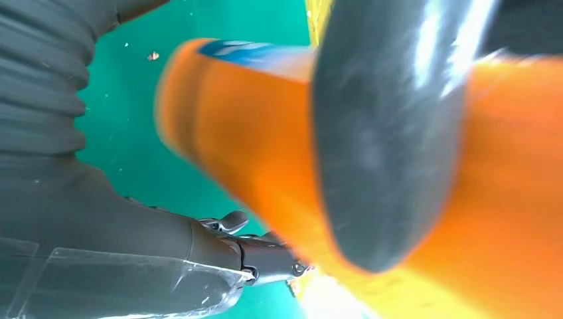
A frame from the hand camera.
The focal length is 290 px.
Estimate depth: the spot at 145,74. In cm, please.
22.9
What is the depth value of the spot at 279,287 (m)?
0.408
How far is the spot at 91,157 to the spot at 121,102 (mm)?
52
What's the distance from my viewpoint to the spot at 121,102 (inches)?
9.0
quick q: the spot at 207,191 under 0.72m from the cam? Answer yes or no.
Yes.
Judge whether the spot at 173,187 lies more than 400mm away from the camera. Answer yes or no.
No.
